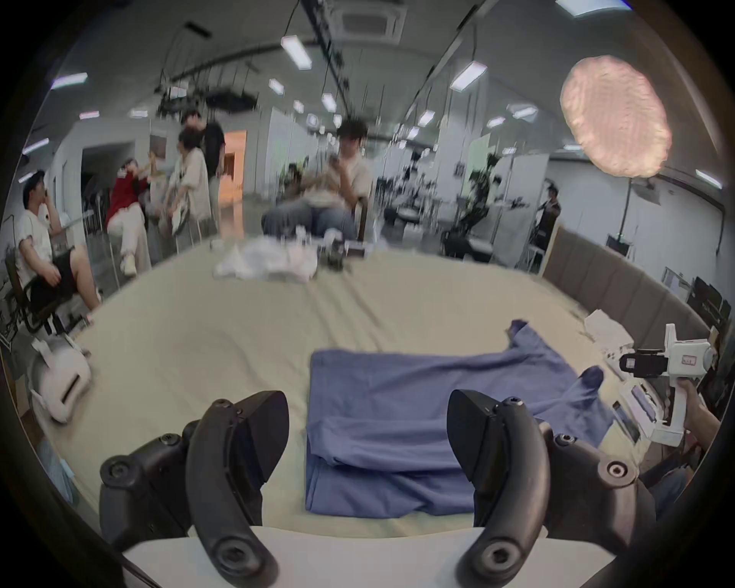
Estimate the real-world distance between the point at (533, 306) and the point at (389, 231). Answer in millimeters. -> approx 3276 millimeters
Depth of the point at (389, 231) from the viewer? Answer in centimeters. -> Somewhere near 375.1 centimeters.
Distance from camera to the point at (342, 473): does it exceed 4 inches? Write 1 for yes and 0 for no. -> 1
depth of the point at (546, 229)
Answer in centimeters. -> The point at (546, 229) sits about 305.4 centimeters away.
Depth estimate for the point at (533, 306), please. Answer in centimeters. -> I'd say 70.5 centimeters.
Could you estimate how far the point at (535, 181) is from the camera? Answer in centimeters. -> It's roughly 206.8 centimeters from the lens.
